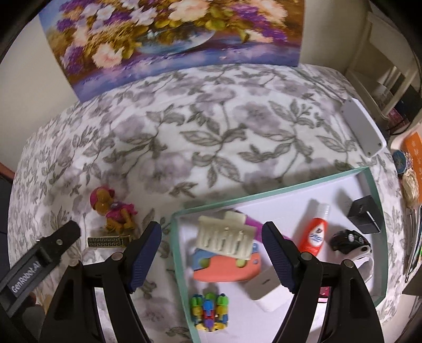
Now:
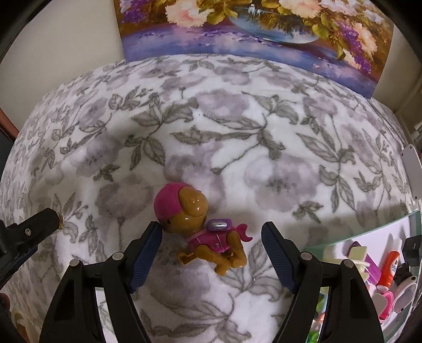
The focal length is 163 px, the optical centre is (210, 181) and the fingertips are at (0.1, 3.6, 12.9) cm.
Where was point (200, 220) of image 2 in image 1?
[107, 204]
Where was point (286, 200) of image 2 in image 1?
[164, 185]
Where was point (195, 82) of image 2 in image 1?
[118, 114]
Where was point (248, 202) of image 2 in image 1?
[140, 190]
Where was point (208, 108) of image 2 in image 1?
[121, 134]
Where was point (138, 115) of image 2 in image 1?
[86, 150]
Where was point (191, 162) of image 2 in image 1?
[112, 173]
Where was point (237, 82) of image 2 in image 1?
[144, 105]
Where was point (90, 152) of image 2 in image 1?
[66, 179]
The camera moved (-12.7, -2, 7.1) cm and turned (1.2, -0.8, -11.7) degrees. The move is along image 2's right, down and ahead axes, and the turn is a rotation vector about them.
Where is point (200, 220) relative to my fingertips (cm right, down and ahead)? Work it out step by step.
In image 1: (107, 204)
Lens distortion: too large to triangulate
Estimated depth ≈ 10.7 cm
Right of the camera ≈ -0.6 cm
Down from the camera ≈ 2.7 cm
From the fingertips = (right, down, depth) − fingertips = (-0.6, 2.7, 10.7) − (0.1, 3.6, 12.9) = (-0.7, -0.9, -2.2) cm
Between the fingers? maybe
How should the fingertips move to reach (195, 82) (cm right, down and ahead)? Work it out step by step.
In image 1: (118, 114)
Lens distortion: too large to triangulate
Estimated depth ≈ 20.0 cm
Right of the camera ≈ -2.1 cm
Down from the camera ≈ -14.0 cm
From the fingertips = (right, down, depth) − fingertips = (-2.1, -14.0, 20.0) − (0.1, 3.6, 12.9) = (-2.2, -17.6, 7.1) cm
Between the fingers? no
